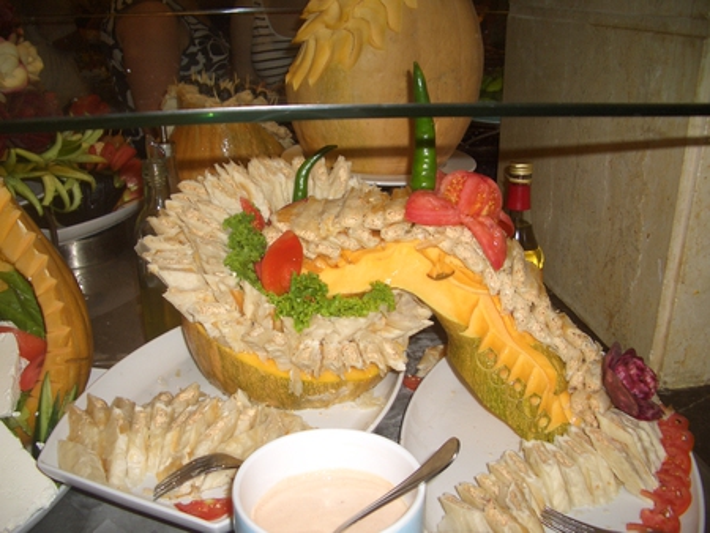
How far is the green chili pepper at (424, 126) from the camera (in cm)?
81.8
